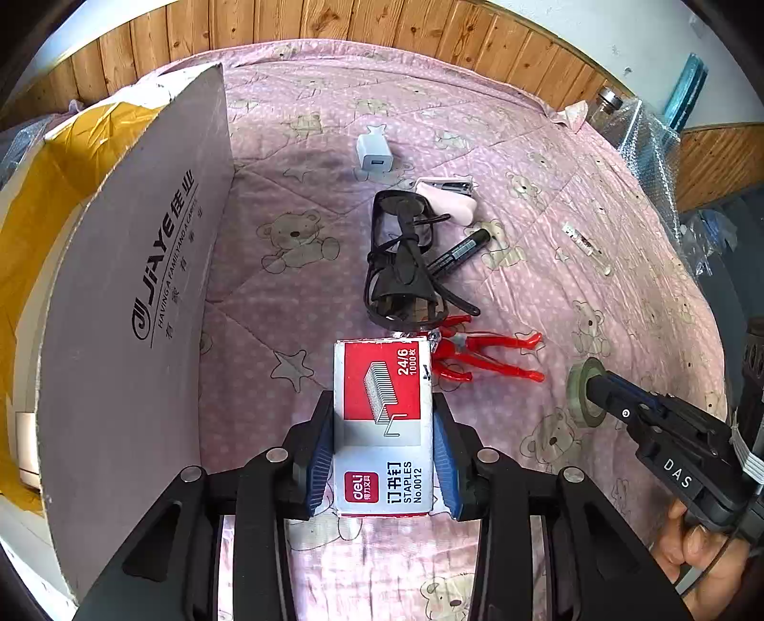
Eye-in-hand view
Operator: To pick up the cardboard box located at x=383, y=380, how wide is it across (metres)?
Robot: 0.036
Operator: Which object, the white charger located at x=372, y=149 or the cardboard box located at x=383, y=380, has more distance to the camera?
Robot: white charger
